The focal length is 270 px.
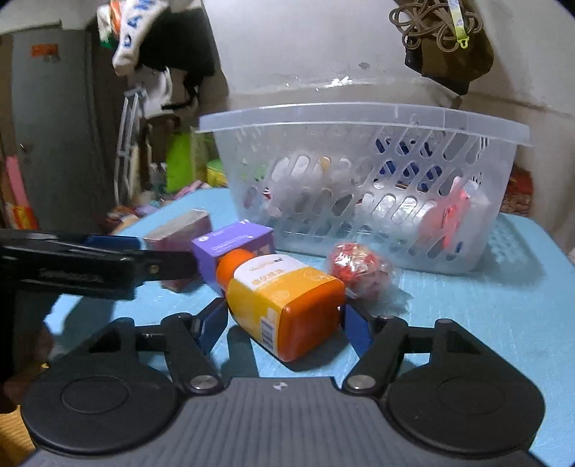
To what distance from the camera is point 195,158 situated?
3.593ft

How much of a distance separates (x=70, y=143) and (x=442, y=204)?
2.52 m

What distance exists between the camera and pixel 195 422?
42mm

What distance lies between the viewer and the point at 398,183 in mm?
175

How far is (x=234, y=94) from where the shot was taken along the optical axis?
3.533 feet

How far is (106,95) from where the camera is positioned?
1.63 m

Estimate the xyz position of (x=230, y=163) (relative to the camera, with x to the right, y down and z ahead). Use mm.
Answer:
(-48, -67, 226)

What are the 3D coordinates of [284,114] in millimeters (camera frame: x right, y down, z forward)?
(0, -86, 171)

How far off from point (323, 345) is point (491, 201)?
0.526ft

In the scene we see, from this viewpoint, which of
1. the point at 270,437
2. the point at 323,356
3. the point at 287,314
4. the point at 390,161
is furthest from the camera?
the point at 390,161

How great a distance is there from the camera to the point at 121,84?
148.5 cm

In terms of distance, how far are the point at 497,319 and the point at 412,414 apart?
0.16m

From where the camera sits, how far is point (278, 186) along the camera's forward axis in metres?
0.22

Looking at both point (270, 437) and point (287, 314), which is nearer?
point (270, 437)

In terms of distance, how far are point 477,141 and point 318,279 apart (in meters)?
0.14

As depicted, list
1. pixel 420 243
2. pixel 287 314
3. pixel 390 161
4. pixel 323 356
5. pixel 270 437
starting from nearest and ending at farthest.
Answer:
pixel 270 437 < pixel 287 314 < pixel 323 356 < pixel 390 161 < pixel 420 243

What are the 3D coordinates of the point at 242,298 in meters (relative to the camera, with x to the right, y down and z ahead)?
(-0.021, 0.029, 0.131)

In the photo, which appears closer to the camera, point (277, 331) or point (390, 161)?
point (277, 331)

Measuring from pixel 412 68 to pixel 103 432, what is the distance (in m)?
0.88

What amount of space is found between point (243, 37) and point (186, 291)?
3.904 feet

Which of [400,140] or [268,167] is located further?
[268,167]

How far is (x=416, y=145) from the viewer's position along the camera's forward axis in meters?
0.15

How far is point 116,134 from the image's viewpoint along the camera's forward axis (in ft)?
5.83
